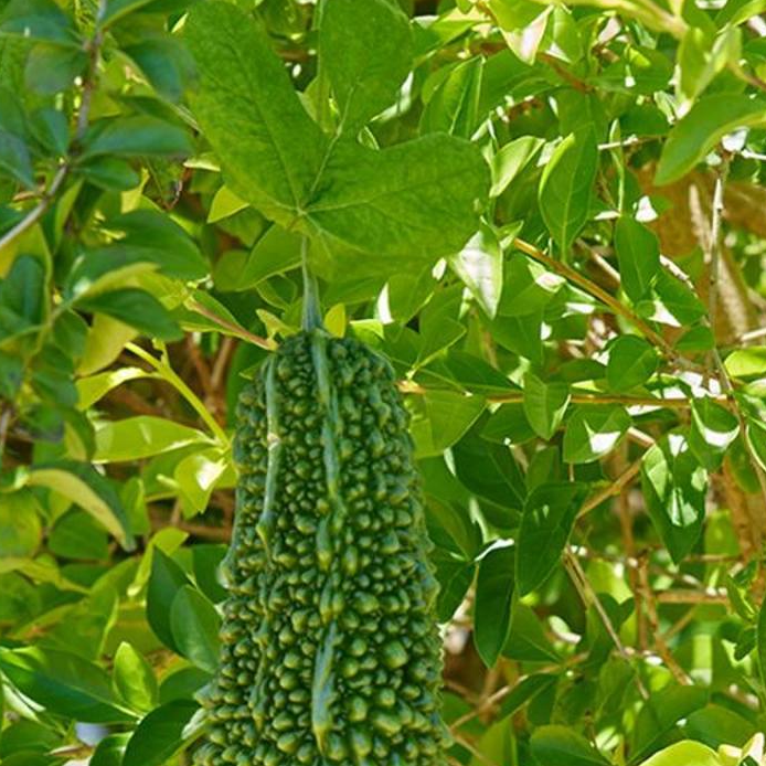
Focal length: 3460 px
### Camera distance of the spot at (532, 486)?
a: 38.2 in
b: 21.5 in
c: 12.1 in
a

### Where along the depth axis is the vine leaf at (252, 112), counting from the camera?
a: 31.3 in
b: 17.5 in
a

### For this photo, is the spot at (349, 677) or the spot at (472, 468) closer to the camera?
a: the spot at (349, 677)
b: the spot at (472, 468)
a

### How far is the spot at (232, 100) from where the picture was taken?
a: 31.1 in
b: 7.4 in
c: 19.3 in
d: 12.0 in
a

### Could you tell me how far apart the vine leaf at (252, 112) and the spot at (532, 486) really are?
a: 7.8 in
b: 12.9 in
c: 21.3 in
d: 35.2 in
a

